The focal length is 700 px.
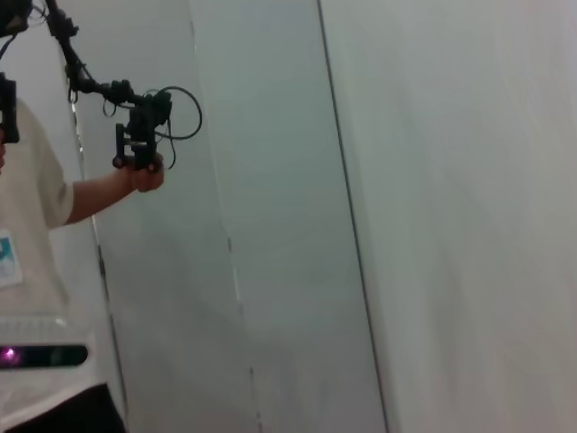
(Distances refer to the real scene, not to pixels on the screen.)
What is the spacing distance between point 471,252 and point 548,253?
0.890ft

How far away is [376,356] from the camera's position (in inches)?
84.23

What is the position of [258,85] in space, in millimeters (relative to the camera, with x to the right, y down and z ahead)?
(-92, -399, 2130)

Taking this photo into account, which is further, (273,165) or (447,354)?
(273,165)

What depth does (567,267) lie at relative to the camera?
108.5cm

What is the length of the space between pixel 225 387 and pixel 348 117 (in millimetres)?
880

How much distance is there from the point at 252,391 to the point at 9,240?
1.054 m

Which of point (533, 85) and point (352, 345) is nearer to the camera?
point (533, 85)

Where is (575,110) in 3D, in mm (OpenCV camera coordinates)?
(307, -113, 763)

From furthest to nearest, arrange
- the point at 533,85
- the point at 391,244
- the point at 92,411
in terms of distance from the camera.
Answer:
1. the point at 391,244
2. the point at 92,411
3. the point at 533,85

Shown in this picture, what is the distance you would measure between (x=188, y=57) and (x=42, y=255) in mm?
1005

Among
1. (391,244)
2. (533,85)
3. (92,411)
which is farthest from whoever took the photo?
(391,244)

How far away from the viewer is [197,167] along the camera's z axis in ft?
6.894

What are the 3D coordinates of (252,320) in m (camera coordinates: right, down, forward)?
(-0.108, 0.315, 2.119)

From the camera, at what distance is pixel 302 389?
213.4cm

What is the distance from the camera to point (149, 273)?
2.083 metres

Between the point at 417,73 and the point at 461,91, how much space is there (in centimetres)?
21.1

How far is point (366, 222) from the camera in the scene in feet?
6.658

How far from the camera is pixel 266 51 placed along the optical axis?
2139mm

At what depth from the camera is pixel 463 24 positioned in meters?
1.292

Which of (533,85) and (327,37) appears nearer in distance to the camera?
(533,85)

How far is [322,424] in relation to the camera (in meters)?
2.140

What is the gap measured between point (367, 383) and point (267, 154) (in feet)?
2.481
